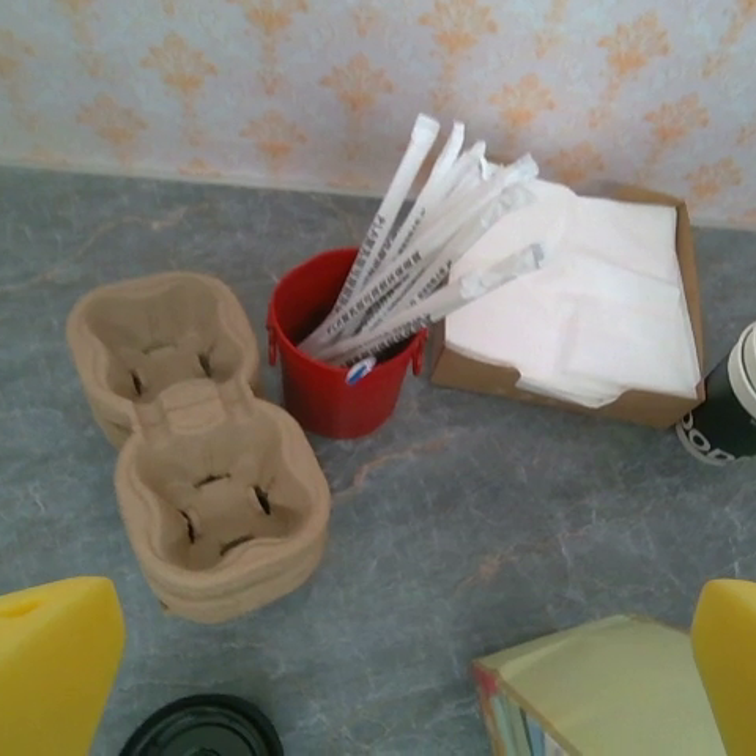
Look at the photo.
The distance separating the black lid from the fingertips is three hundred fourteen millimetres.
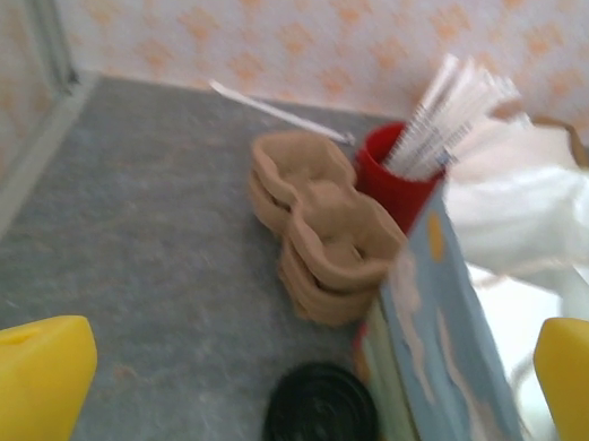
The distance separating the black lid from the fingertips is three hundred twenty-seven millimetres.
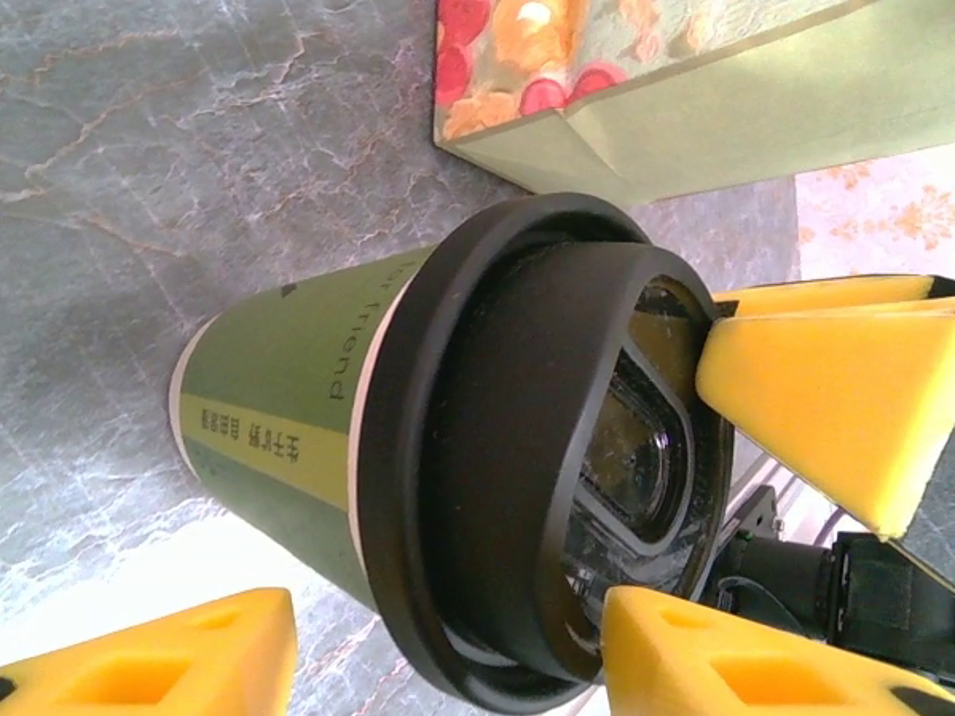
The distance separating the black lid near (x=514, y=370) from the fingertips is thirty-eight millimetres.
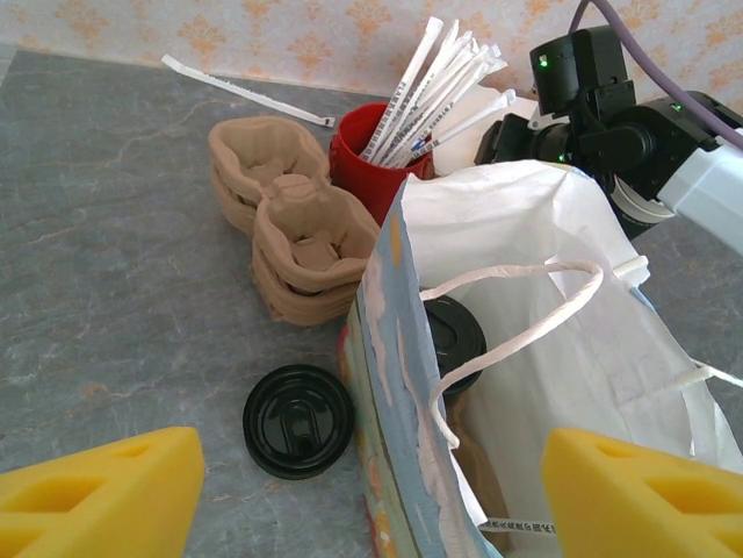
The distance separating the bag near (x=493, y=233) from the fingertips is two hundred fifty-two millimetres.
